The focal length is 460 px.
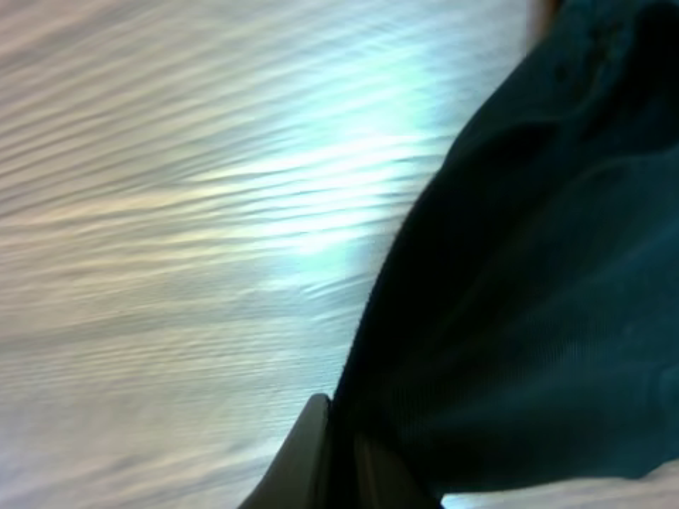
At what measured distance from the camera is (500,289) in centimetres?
25.1

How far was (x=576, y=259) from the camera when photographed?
24.3cm

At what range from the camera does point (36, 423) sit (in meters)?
0.298

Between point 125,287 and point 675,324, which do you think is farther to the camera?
point 125,287

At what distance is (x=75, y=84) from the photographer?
0.851 ft

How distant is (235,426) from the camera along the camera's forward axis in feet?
0.924

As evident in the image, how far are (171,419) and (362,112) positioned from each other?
21.8cm

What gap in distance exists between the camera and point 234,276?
266mm

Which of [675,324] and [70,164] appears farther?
[70,164]

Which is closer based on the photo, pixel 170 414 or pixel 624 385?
pixel 624 385

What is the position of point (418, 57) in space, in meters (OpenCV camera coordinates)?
(0.041, -0.103, 0.237)

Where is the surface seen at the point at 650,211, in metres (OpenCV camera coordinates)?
(0.161, -0.022, 0.235)

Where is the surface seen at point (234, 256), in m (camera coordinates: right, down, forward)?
(-0.060, 0.001, 0.264)

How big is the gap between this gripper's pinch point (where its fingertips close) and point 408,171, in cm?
17.5

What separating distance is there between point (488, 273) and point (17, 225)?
28.0cm

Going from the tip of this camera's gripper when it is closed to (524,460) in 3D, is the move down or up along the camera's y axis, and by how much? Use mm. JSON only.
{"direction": "down", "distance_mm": 85}

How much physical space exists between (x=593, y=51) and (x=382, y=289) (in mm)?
163

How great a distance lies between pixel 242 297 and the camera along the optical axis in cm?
26.8

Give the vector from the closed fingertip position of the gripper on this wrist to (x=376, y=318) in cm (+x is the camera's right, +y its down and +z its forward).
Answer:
(2.1, 0.2, 16.8)

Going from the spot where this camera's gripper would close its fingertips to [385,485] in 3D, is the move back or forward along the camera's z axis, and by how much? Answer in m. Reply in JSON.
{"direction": "back", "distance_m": 0.036}

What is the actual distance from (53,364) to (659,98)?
0.378 meters

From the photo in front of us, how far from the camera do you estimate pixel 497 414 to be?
0.855ft

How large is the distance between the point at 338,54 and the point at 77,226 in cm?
18.3

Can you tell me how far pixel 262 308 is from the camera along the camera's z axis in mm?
268

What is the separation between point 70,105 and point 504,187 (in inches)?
9.78
